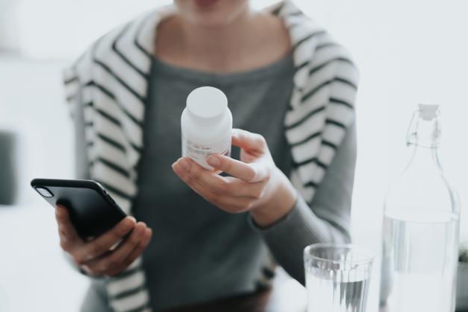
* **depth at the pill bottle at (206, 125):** 99 cm
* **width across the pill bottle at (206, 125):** 5 cm
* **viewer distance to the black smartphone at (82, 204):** 111 cm
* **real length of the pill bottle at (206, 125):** 8 cm
